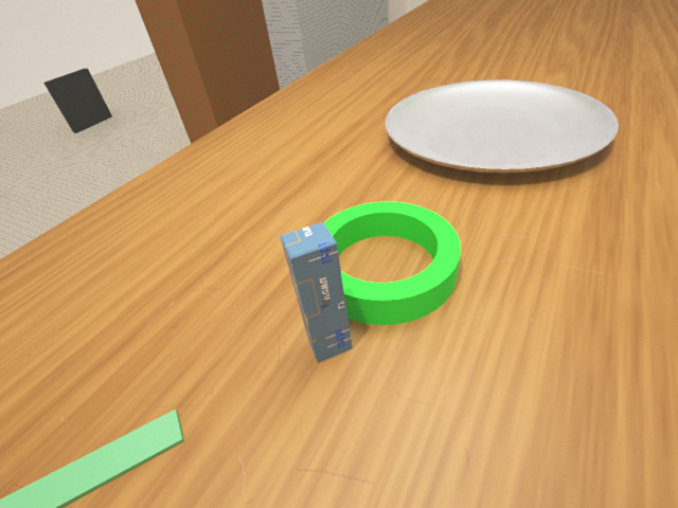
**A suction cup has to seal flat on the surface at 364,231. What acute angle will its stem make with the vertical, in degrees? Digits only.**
90

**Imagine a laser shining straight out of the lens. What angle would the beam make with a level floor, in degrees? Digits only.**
41

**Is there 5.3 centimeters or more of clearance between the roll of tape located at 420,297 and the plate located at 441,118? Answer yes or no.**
yes

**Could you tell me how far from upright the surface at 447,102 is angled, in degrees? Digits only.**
70

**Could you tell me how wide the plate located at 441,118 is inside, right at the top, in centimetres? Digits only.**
22.5

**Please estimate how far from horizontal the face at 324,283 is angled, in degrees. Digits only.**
90

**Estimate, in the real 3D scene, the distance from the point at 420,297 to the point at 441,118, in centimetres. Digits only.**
31.4

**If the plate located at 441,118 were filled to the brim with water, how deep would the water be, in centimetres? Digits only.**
1.9

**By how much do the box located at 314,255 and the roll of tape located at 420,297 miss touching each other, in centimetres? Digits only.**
0.8

